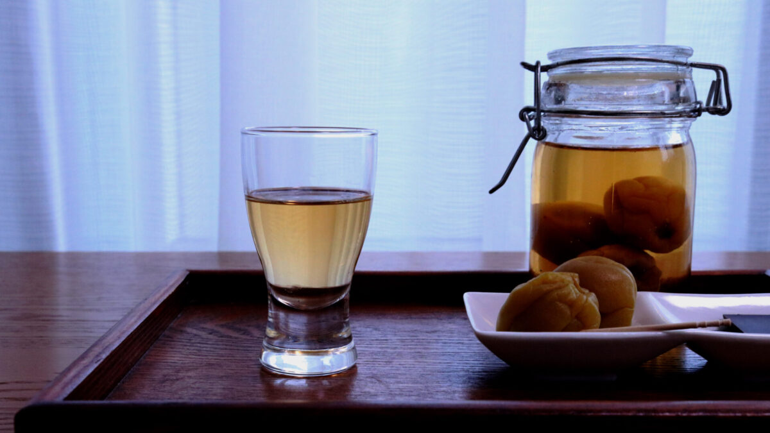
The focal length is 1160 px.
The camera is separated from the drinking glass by 444 millimetres.
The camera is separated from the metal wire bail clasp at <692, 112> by 499 millimetres.
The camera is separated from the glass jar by 492 millimetres.
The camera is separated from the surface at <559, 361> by 424 millimetres.
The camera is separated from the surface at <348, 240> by 451 millimetres.
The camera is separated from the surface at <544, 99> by 517 millimetres.
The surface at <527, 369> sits 431 millimetres from the camera.
